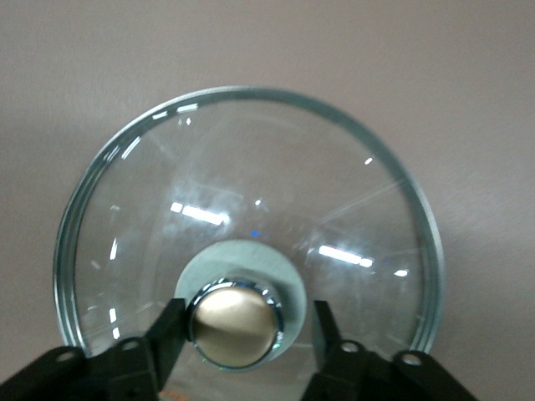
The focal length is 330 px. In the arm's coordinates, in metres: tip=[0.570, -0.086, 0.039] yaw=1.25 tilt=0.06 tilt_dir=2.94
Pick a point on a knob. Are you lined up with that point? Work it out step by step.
Knob: at (234, 324)
Where the gripper would land: (249, 326)
Offset right in the image ≈ -0.005 m
Offset up in the image ≈ 0.009 m
Image right, in the arm's axes = (cos(yaw), sin(yaw)) = (cos(1.25), sin(1.25)) = (0.315, 0.949)
Image up, in the arm's axes = (-sin(yaw), cos(yaw)) = (-0.949, 0.315)
Move = offset right · image right + offset up · image up = -0.005 · (0.315, 0.949) + 0.009 · (-0.949, 0.315) = (-0.010, -0.002) m
New position = tip + move = (0.570, -0.086) + (-0.010, -0.002) = (0.560, -0.088) m
Length of the move = √((-0.010)² + (-0.002)²) = 0.010 m
Lined up (within 0.02 m)? 0.010 < 0.02, so yes
